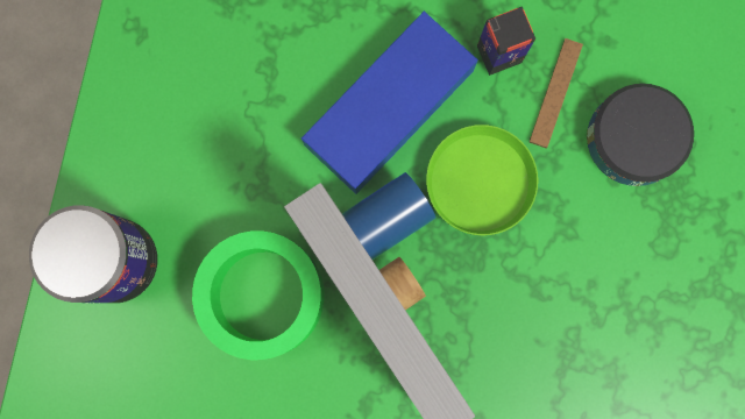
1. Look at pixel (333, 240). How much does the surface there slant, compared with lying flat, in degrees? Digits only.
0
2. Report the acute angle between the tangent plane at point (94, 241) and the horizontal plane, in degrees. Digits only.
0
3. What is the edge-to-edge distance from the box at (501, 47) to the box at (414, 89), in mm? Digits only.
12
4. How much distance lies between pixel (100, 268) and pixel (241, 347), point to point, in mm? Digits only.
131
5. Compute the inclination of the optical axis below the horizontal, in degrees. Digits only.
84
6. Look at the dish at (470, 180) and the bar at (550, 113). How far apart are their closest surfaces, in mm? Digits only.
13
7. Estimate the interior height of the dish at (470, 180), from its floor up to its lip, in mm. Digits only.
19
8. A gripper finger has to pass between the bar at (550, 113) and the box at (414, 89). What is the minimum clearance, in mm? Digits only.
67
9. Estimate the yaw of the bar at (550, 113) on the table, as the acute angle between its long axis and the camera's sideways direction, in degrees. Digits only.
70
